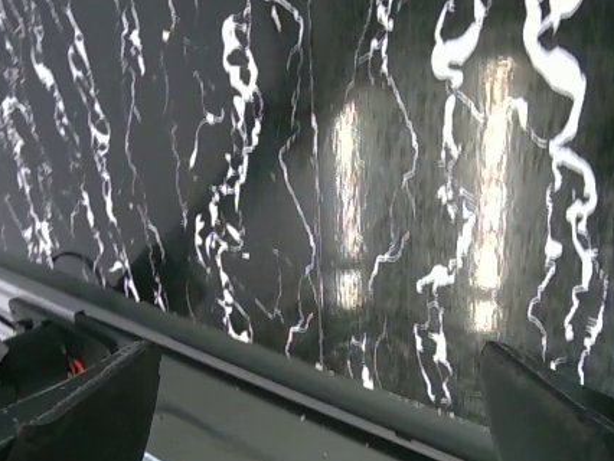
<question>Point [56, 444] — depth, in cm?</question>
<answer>Estimated at 9.1 cm.</answer>
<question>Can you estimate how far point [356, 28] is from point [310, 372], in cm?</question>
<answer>I'd say 20.4 cm.</answer>
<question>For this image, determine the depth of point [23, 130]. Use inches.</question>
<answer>The camera is 19.9 in from point [23, 130].</answer>
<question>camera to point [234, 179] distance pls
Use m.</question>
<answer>Point [234, 179] sits about 0.349 m away.</answer>
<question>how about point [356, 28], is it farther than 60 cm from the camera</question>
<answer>No</answer>
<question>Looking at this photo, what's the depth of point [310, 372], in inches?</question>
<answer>I'd say 13.9 in.</answer>
